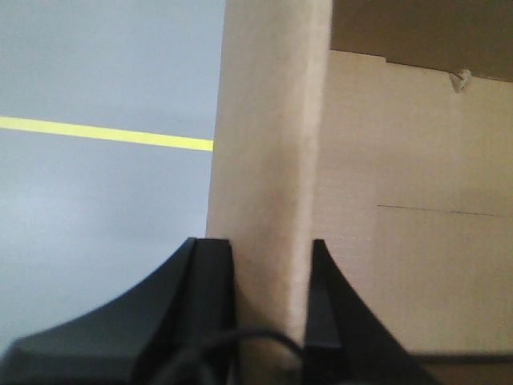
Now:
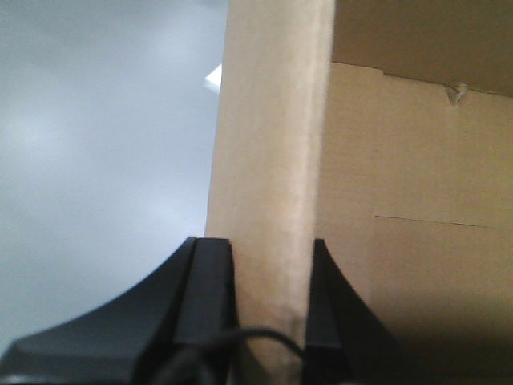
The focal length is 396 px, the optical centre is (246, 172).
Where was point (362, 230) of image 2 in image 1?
[363, 221]
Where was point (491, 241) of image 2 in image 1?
[494, 232]
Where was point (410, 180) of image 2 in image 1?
[413, 170]
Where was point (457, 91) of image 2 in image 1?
[461, 78]
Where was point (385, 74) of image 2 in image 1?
[387, 61]
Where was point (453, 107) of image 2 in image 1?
[457, 94]
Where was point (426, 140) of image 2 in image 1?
[429, 130]
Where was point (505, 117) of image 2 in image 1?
[510, 106]
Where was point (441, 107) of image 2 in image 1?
[445, 97]
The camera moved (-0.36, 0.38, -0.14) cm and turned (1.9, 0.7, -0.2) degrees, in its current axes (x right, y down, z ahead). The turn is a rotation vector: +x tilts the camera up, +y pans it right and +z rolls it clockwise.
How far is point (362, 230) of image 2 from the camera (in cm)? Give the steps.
Same point in image 1: (363, 221)
Lens distortion: small
With the camera's turn undone = (363, 221) rotated by (-1.9, -0.7, 0.2) degrees = (358, 235)
Parallax in y = 235 − 230 = 5 px, too small to triangulate
Depth ≈ 33.0 cm
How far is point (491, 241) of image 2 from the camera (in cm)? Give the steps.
Same point in image 1: (494, 232)
Lens distortion: small
With the camera's turn undone = (494, 232) rotated by (-1.9, -0.7, 0.2) degrees = (488, 246)
Parallax in y = 246 − 241 = 5 px, too small to triangulate
Depth ≈ 35.6 cm
